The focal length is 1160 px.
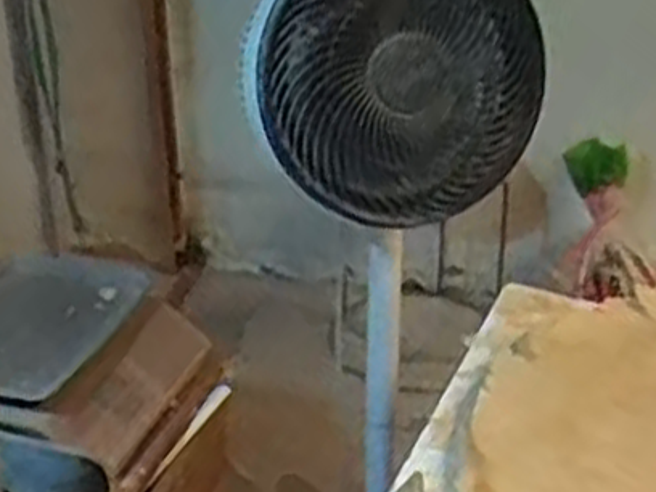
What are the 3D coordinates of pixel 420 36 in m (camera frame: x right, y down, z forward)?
(0.090, -0.204, 1.147)

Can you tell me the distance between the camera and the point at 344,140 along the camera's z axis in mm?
1137

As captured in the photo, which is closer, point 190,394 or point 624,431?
point 624,431

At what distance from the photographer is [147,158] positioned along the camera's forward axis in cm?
277.2

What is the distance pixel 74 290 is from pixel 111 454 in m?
0.373

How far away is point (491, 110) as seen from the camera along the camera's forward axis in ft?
3.884

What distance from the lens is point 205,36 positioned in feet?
8.443

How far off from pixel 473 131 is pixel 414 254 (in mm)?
1503

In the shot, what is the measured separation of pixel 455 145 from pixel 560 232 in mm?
1384

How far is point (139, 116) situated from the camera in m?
2.724

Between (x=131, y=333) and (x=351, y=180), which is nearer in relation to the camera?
(x=351, y=180)

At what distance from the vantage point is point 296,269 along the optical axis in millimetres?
2725

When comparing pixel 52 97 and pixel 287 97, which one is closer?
pixel 287 97

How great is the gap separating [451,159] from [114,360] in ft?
1.876

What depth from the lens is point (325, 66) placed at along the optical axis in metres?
1.126

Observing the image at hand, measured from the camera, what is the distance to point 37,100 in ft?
6.317

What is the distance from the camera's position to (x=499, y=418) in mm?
1132

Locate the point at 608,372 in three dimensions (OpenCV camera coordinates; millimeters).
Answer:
(287, 130, 1204)

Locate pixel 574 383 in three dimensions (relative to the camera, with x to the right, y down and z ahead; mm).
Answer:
(250, 140, 1186)

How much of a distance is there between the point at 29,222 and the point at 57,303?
0.324 metres

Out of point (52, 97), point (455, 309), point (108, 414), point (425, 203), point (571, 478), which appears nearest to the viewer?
point (571, 478)

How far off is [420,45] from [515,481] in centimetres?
42.9

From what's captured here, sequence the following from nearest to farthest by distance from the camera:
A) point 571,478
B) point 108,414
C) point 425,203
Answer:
1. point 571,478
2. point 425,203
3. point 108,414
